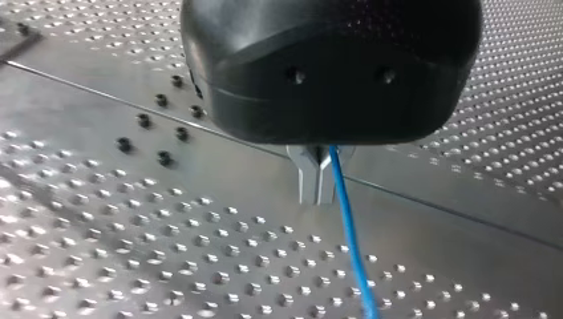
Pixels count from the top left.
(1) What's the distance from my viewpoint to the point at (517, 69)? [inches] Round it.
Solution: about 21 inches
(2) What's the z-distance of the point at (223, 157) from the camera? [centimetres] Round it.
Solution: about 31 centimetres
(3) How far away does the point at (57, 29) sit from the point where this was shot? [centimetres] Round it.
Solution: about 37 centimetres
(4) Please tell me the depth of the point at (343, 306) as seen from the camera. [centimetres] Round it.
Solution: about 24 centimetres
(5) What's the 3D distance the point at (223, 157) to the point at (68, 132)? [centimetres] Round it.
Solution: about 11 centimetres
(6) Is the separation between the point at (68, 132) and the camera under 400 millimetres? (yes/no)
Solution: yes
